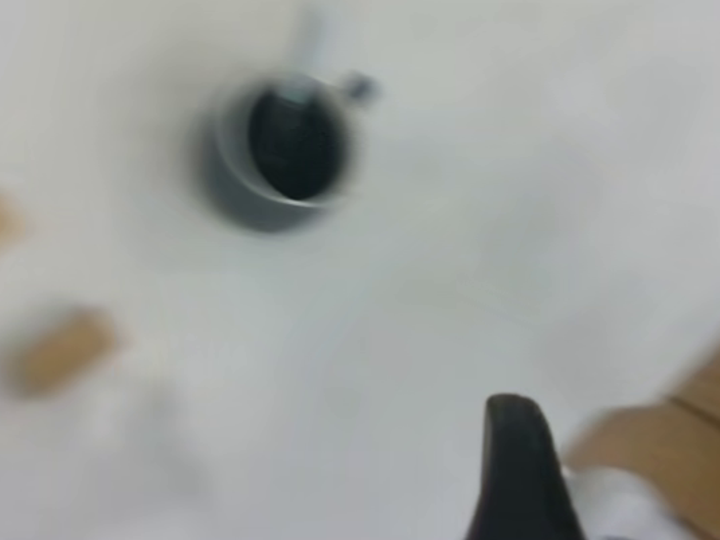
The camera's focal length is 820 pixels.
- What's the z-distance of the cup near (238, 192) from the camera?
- approx. 52.6 cm
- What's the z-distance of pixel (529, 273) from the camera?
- approx. 62.8 cm
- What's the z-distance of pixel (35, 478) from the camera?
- approx. 49.2 cm
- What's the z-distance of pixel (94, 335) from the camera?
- approx. 48.7 cm
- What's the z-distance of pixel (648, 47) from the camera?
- approx. 69.4 cm
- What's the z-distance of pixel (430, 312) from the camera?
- approx. 59.4 cm
